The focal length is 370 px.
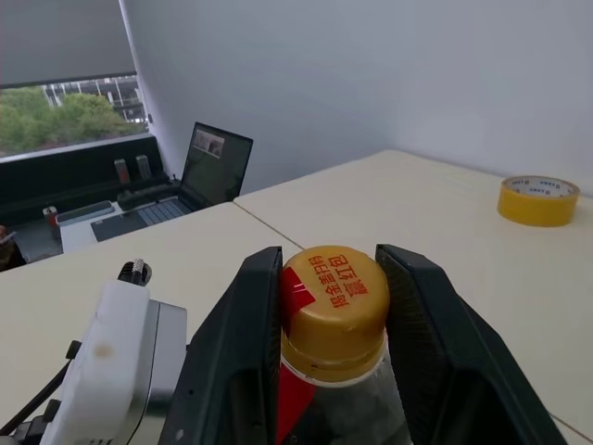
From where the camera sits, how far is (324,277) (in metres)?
0.084

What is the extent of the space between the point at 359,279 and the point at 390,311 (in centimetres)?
1.1

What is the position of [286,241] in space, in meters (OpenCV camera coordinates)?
(-0.006, 0.027, 0.479)

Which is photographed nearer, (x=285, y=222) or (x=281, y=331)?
(x=281, y=331)

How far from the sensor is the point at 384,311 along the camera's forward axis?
8.0 cm

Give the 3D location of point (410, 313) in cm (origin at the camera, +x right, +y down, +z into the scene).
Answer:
(2.4, 1.9, 7.3)

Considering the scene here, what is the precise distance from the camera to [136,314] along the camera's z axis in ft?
0.366

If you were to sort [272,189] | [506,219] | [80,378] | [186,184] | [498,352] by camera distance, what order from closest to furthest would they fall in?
[498,352] → [80,378] → [506,219] → [272,189] → [186,184]

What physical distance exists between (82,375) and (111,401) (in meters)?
0.010

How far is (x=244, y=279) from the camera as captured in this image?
0.247 ft

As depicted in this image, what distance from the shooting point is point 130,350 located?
0.102 metres

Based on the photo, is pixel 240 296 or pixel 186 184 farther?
pixel 186 184

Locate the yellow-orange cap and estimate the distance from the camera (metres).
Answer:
(334, 295), 0.080 metres

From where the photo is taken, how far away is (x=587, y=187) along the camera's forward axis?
51.1cm

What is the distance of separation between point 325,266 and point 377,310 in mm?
16

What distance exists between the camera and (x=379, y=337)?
0.082 meters

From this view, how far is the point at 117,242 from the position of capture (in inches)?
20.99
